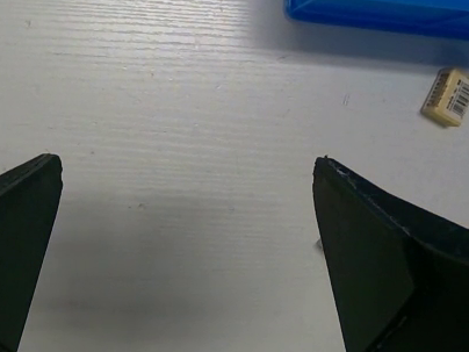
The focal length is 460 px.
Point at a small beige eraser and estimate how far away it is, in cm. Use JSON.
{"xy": [454, 90], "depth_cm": 28.5}
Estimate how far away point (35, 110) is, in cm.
26.1
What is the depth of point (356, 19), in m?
0.273
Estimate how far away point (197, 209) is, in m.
0.276
